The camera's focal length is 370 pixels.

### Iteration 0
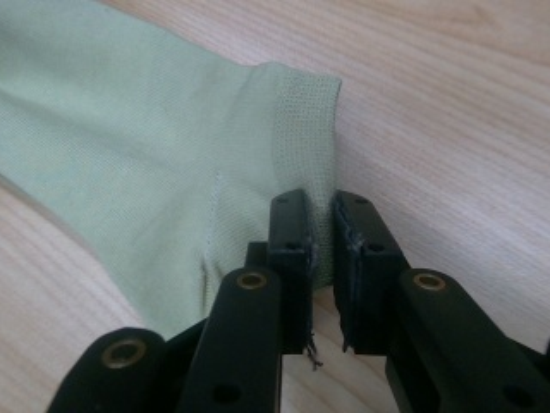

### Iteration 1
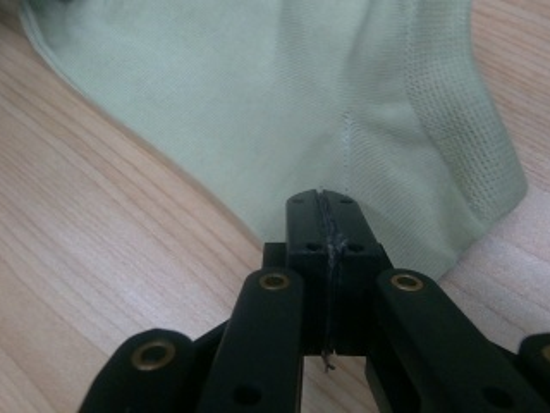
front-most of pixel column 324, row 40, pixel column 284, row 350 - Pixel column 284, row 350
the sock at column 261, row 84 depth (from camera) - 5.1 inches
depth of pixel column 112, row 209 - 5.2 inches
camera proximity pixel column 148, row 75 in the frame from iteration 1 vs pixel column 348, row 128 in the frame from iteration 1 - Pixel column 348, row 128 in the frame from iteration 1
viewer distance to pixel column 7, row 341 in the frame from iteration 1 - 4.9 inches
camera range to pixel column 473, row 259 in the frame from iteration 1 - 4.3 inches
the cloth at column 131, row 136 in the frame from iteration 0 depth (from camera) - 5.2 inches
